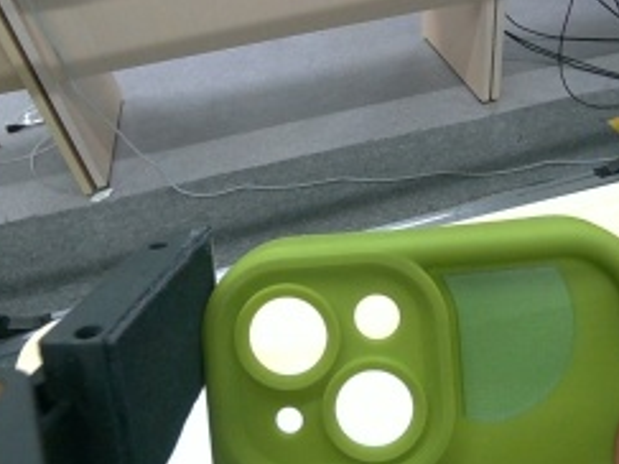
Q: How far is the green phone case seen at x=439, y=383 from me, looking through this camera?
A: Looks like 8.6cm.
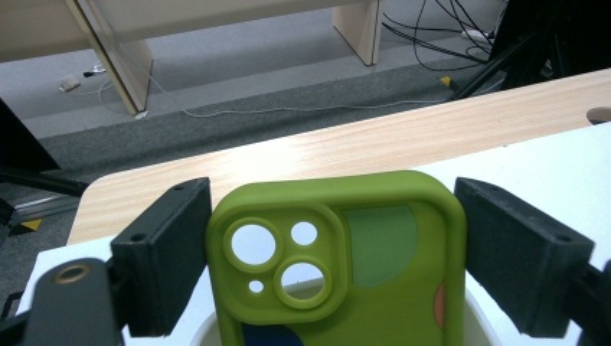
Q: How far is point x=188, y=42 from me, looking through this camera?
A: Looks like 199.1cm.
